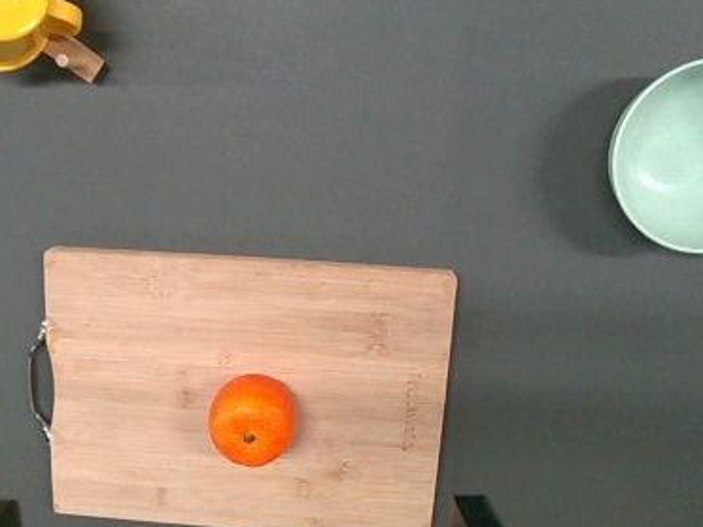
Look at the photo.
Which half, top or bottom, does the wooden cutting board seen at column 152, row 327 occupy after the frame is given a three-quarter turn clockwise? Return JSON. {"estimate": "bottom"}
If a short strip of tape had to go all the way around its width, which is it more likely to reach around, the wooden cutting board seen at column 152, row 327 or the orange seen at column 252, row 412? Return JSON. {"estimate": "the orange"}
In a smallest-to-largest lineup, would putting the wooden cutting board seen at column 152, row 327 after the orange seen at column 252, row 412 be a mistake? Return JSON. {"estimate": "no"}
